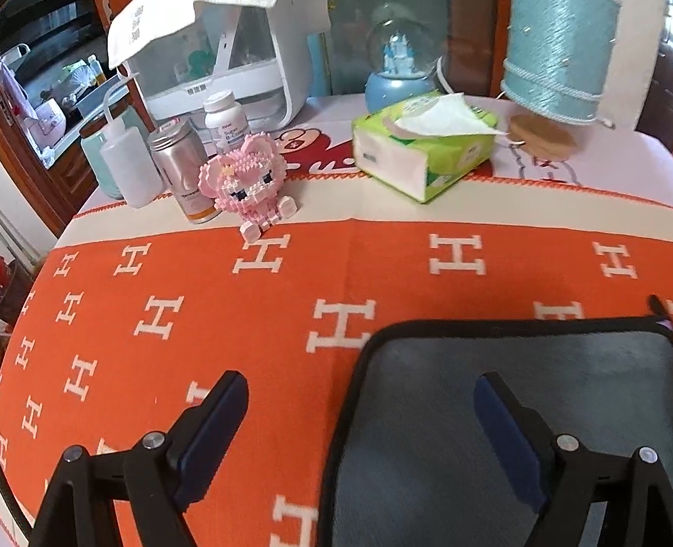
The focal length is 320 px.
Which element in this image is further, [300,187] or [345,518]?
[300,187]

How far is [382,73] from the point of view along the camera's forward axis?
0.362 metres

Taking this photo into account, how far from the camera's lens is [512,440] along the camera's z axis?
73 millimetres

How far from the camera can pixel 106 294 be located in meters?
0.296

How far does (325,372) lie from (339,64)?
53.1cm

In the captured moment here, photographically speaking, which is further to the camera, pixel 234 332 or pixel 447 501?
pixel 234 332

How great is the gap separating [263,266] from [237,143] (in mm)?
187

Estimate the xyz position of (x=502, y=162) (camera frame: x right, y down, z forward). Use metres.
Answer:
(0.198, -0.137, 0.331)

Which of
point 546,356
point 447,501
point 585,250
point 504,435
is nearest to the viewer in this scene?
point 504,435

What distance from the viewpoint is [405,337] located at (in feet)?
0.682

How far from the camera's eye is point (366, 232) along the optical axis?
28.6 cm

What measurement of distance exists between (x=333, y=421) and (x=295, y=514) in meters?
0.069

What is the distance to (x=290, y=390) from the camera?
20.9cm

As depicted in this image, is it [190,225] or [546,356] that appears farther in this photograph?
[190,225]

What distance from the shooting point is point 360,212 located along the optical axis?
30.3 cm

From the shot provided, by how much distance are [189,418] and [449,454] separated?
0.502ft

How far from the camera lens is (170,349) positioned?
0.243 metres

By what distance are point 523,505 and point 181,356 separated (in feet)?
0.902

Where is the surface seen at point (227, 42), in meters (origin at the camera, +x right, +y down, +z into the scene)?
(-0.149, -0.306, 0.321)

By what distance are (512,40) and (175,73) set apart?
18.34 inches

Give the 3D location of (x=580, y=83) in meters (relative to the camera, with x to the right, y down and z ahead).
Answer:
(0.263, -0.218, 0.228)

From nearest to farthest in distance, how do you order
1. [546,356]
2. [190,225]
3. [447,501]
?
[447,501] < [546,356] < [190,225]

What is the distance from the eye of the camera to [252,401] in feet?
0.683
